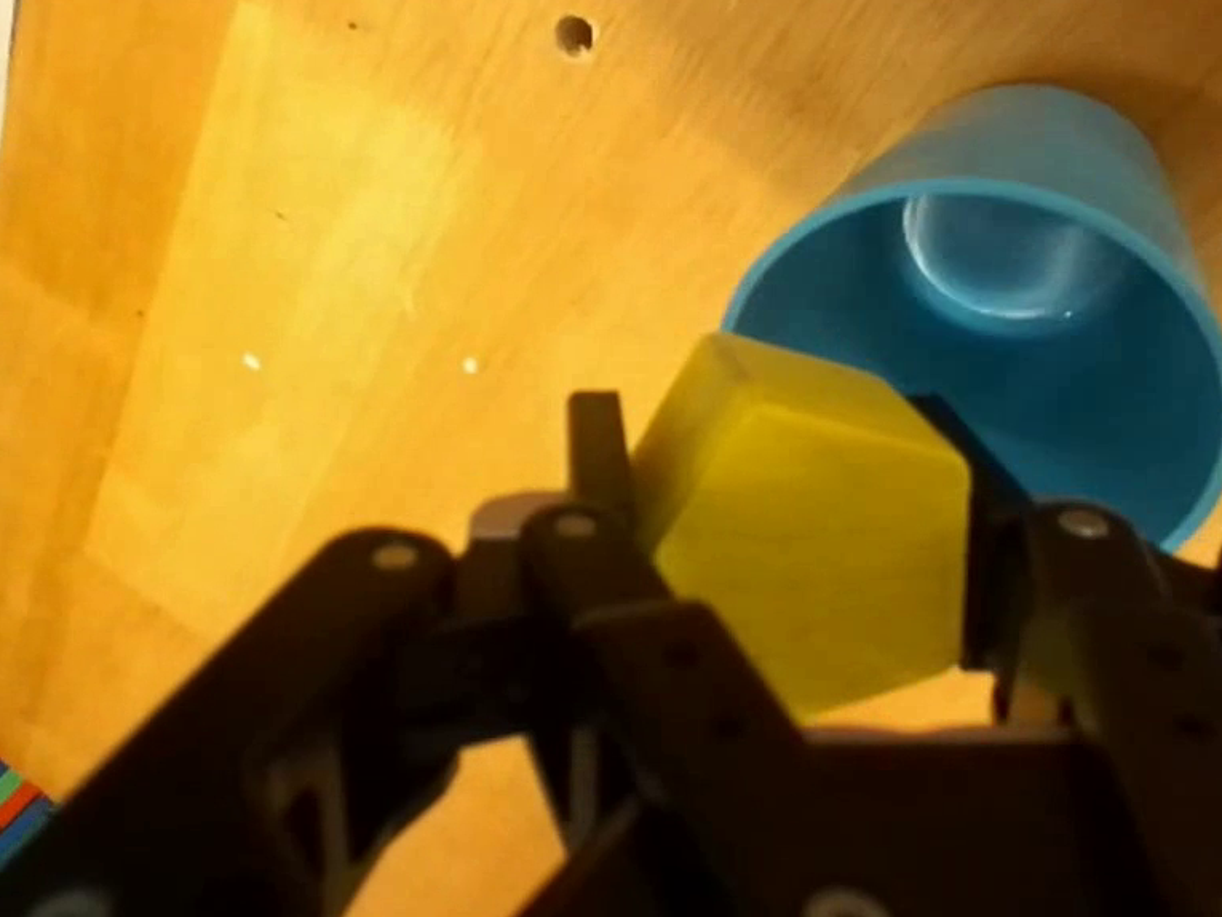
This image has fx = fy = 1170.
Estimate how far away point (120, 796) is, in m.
0.086
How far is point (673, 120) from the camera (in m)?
0.278
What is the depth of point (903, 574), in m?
0.135
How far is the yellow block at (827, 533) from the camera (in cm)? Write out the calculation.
True size ≈ 4.7 cm
Endpoints: (677, 377), (954, 665)
Size in pixels = √((954 − 677)² + (665 − 377)²) = 400 px
Distance = focal length × true size / size in pixels = 1170 × 4.7 / 400 = 13.7 cm
